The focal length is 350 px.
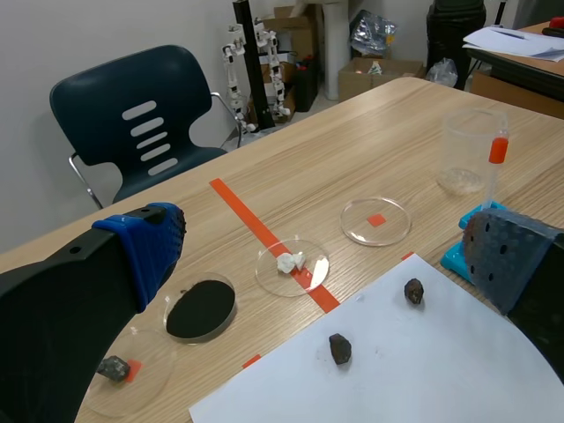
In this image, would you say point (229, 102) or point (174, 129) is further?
point (229, 102)

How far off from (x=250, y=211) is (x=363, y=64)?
2.025m

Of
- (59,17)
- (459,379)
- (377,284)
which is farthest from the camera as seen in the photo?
(59,17)

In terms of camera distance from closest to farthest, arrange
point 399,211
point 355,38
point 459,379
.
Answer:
point 459,379, point 399,211, point 355,38

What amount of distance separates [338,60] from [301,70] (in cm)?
25.7

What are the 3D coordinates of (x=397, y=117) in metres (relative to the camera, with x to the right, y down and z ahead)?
(0.214, -0.190, 0.656)

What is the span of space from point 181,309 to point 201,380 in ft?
0.288

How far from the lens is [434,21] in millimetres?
1908

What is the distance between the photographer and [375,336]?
1.123 ft

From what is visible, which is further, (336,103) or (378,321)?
(336,103)

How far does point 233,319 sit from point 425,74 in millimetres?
2207

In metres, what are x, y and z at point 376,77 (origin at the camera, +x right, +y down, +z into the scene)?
(0.536, -0.823, 2.017)

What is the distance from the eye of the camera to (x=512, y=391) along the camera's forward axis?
0.950 feet

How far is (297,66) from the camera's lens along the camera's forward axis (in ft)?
7.163

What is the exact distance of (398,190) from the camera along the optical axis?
50.0 centimetres

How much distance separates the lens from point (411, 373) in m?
0.312

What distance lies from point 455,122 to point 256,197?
12.00 inches

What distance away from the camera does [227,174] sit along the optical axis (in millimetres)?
590

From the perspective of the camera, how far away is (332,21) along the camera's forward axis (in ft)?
6.750

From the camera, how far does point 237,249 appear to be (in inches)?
17.92

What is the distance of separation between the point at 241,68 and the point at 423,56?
1.339m

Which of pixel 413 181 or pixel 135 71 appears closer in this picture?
pixel 413 181

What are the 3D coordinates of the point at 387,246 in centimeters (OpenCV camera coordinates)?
(12.6, 3.5, 42.6)
